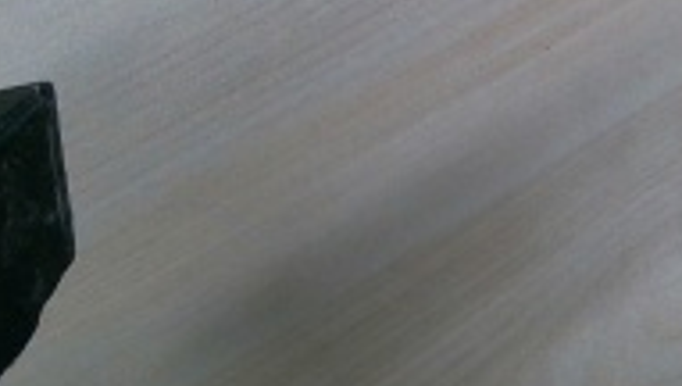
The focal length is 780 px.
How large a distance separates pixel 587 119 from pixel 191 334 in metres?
0.08

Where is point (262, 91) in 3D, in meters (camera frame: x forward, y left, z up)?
(0.140, 0.014, 0.019)

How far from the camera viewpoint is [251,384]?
13.8 centimetres

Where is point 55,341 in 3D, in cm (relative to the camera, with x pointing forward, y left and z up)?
(13.8, 4.8, -2.5)

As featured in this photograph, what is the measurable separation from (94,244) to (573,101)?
0.09 m

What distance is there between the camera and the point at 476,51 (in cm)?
14.1

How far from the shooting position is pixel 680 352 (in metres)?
0.14

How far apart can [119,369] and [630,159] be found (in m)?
0.10

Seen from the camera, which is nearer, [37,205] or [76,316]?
[37,205]

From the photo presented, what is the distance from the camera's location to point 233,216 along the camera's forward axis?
139 millimetres

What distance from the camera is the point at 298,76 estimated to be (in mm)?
140

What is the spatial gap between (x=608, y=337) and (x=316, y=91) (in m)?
0.07

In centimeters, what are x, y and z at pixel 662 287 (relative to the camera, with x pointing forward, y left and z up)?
(14.0, -5.9, -1.7)

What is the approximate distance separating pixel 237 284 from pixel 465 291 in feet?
0.13

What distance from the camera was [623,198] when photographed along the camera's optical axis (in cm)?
14.1

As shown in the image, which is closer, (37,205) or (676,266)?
(37,205)

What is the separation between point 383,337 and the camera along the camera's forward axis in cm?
13.9

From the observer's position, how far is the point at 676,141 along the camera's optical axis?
5.56 inches

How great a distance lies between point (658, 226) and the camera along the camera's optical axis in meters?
0.14

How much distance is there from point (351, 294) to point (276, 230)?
0.68 inches
